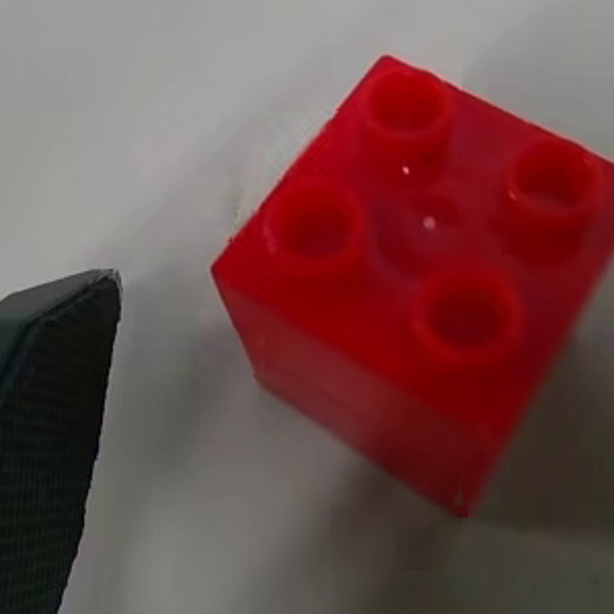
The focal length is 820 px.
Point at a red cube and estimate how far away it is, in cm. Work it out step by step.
Position in the image: (428, 272)
Opposite edges: (269, 194), (558, 351)
Apparent size = √((558 − 269)² + (351 − 194)²) = 329 px
Real size ≈ 3.1 cm
Depth = focal length × real size ÷ apparent size = 820 × 3.1 ÷ 329 = 7.7 cm
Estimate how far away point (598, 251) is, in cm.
7.8
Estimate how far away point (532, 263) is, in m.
0.08
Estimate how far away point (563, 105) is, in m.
0.12
